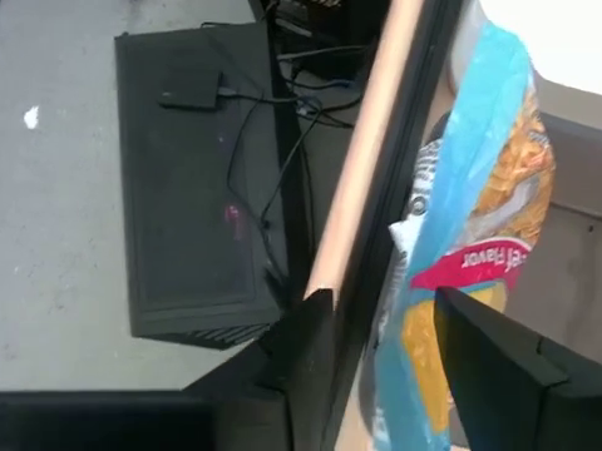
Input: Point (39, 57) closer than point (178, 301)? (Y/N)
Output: N
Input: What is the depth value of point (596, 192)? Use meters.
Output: 0.215
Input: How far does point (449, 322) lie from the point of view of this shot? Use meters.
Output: 0.089
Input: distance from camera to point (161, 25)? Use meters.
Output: 1.178
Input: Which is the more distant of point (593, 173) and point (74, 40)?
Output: point (74, 40)
